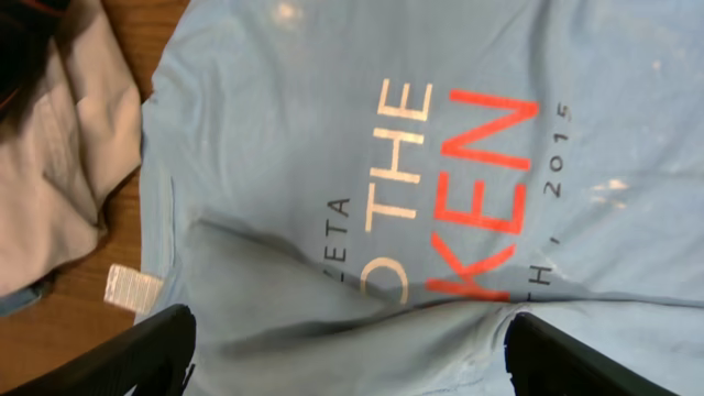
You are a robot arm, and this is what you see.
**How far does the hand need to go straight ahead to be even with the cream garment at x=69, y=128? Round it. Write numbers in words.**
twelve centimetres

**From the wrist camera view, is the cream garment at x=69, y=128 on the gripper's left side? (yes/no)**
yes

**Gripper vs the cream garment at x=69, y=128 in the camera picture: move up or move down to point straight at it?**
up

